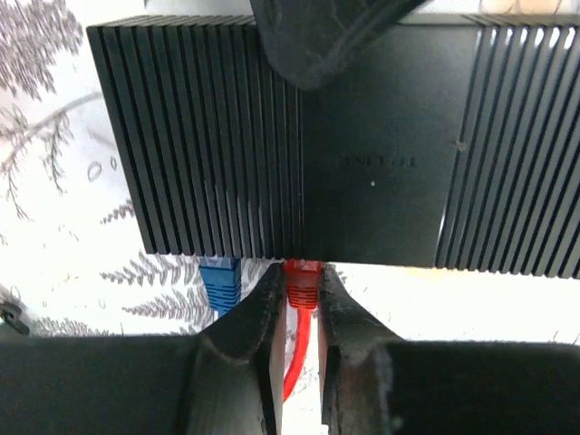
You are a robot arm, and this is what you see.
1. Out of pixel (458,126) and pixel (105,193), which is closer in?
It looks like pixel (458,126) is nearer.
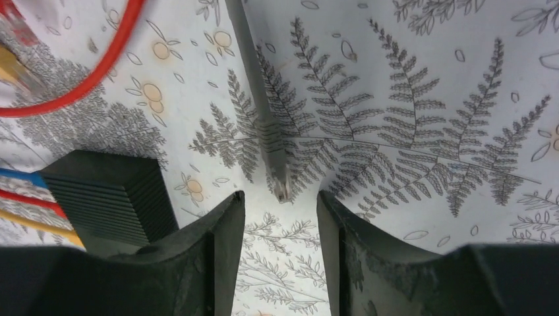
2. Out of pixel (250,41) and pixel (450,246), which is closer in?
It looks like pixel (250,41) is nearer.
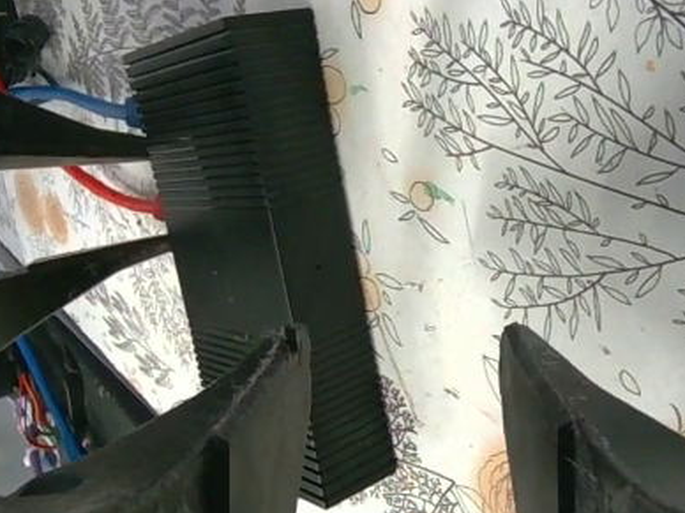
3. Out of pixel (145,475) and pixel (406,99), which is closer in?
It looks like pixel (145,475) is nearer.
